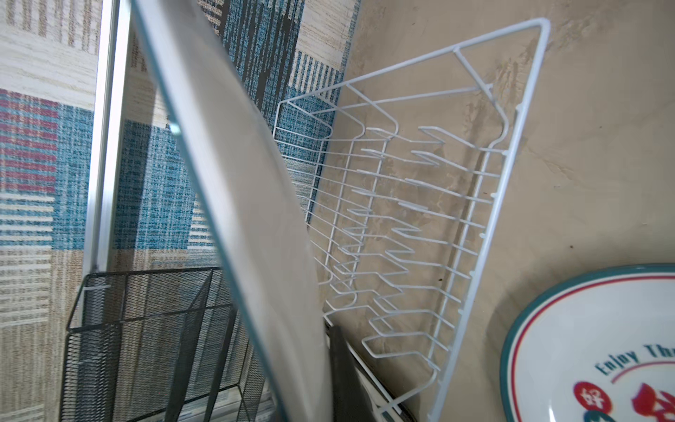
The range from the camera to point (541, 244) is 21.4 centimeters.
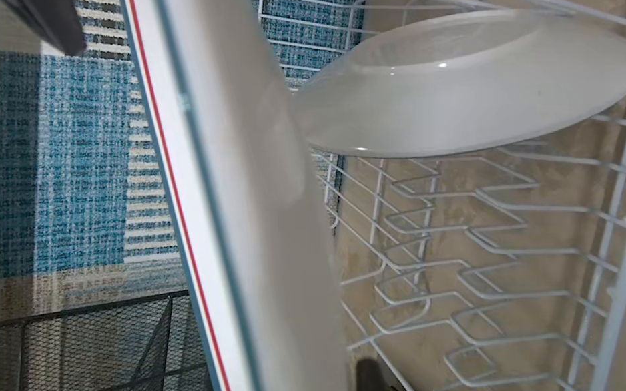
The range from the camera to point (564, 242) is 29.5 centimeters.
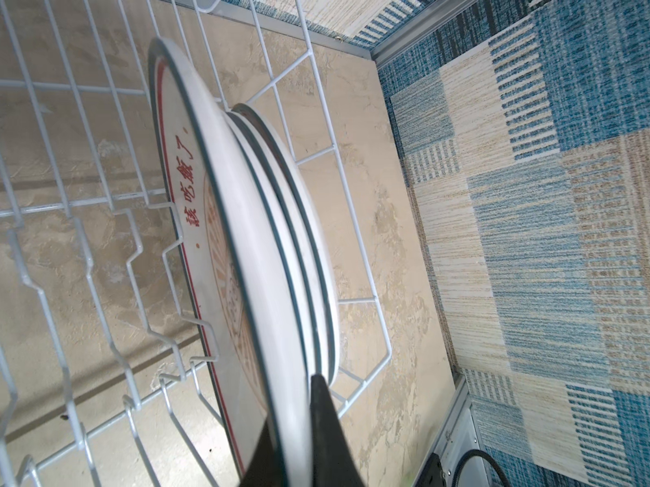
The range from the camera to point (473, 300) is 64.0 centimeters.
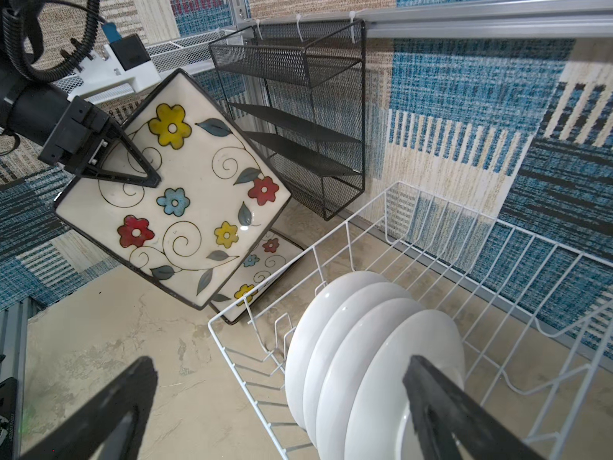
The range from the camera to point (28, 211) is 50.8 centimeters.
